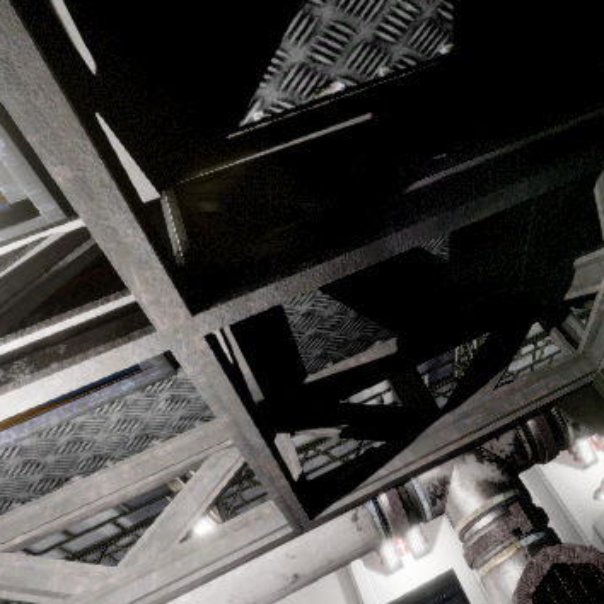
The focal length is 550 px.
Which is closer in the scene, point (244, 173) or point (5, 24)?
point (5, 24)

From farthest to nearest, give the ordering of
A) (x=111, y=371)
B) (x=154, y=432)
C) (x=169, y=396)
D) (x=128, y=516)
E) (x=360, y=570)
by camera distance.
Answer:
(x=360, y=570), (x=128, y=516), (x=154, y=432), (x=169, y=396), (x=111, y=371)

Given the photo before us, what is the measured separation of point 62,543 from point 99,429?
549 inches

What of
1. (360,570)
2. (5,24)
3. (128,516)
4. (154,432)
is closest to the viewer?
(5,24)

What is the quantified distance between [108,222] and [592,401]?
10.1 ft

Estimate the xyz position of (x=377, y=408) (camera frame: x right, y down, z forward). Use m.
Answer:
(0.48, 0.62, 3.51)

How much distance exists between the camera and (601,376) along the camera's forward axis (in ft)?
10.6

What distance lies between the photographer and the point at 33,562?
3.43m

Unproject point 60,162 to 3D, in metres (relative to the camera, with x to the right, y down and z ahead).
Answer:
(-0.48, -0.29, 1.10)

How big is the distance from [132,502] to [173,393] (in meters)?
13.2

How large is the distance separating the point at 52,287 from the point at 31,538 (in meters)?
2.26

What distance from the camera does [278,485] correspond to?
2.70 meters

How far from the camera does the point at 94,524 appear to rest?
15.4 m

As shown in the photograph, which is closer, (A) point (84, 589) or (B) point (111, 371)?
(B) point (111, 371)

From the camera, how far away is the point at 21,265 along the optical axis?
1.90m

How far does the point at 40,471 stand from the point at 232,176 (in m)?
2.33

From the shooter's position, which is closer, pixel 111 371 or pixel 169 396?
pixel 111 371

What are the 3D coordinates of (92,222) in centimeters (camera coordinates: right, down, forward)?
(-46, -19, 124)

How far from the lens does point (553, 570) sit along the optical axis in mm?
2706

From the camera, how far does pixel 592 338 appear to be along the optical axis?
10.7 ft

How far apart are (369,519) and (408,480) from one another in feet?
1.01

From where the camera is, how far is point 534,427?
341 centimetres

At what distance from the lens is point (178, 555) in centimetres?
329
